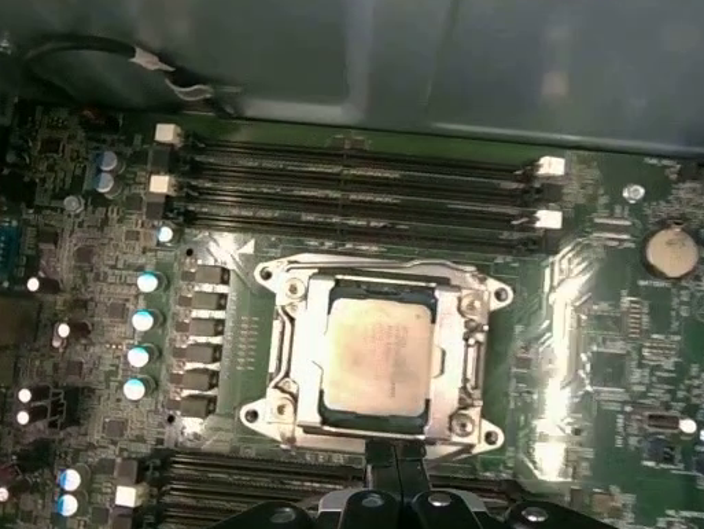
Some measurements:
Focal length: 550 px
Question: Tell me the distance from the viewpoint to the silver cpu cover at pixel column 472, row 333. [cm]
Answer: 21.0 cm

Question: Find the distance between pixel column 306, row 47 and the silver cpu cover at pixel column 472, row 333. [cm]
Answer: 12.0 cm

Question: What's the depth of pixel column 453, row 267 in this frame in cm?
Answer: 21.5 cm

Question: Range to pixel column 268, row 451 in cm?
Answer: 21.3 cm

